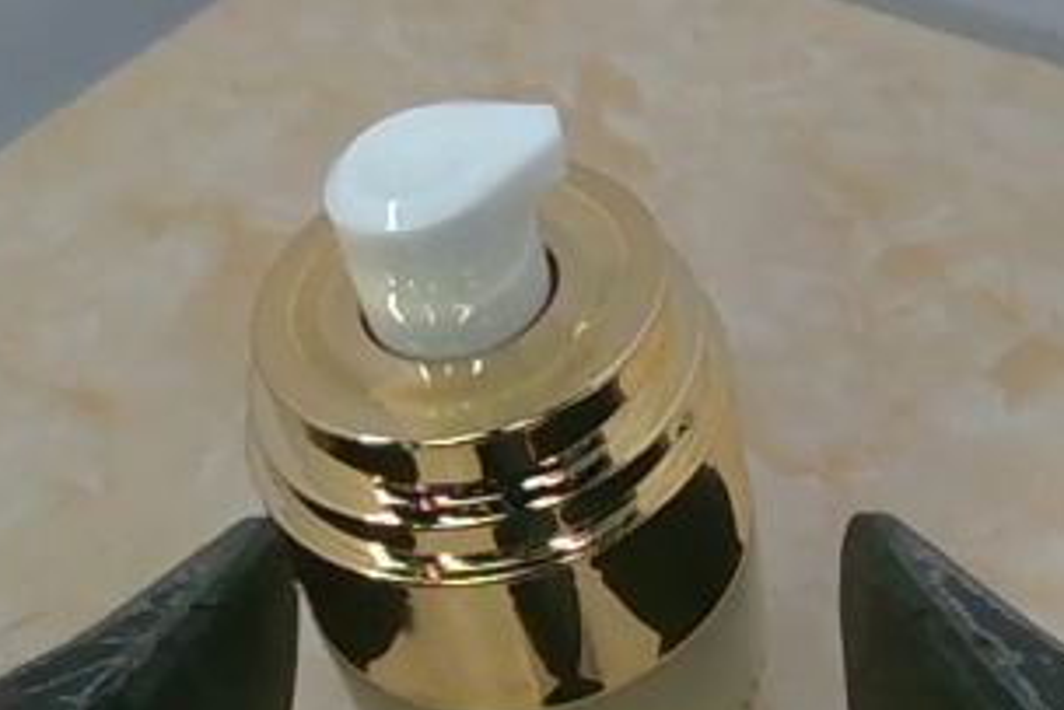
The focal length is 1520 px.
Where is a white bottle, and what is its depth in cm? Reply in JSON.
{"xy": [491, 386], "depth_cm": 11.5}
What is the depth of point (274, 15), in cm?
42.4
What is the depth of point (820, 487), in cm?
28.1
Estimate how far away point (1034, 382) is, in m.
0.293
